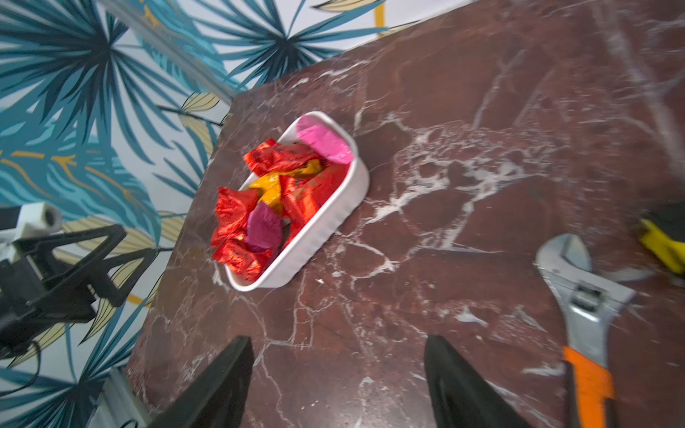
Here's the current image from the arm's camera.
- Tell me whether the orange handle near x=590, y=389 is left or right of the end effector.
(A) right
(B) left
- (A) right
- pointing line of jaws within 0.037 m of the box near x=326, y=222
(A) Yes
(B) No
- (B) No
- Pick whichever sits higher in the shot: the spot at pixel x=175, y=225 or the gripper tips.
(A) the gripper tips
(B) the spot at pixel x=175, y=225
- (B) the spot at pixel x=175, y=225
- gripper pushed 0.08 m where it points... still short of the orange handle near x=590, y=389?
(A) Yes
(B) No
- (B) No
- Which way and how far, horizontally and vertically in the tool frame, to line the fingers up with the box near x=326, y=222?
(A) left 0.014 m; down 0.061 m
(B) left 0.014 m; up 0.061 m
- (A) left 0.014 m; down 0.061 m
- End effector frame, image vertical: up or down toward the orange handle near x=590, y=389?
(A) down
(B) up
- (A) down
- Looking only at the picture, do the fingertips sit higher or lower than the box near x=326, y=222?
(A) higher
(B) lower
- (B) lower
